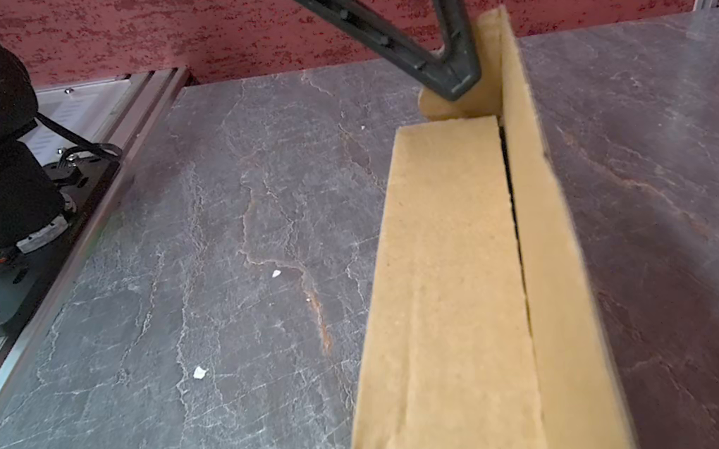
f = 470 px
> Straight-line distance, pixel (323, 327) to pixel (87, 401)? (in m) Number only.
0.138
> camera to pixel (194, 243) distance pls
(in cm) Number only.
40.0
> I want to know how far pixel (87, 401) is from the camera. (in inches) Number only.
12.1
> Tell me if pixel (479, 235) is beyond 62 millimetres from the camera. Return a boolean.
True
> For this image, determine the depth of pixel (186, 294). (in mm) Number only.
358
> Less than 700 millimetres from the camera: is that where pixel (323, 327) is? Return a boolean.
True
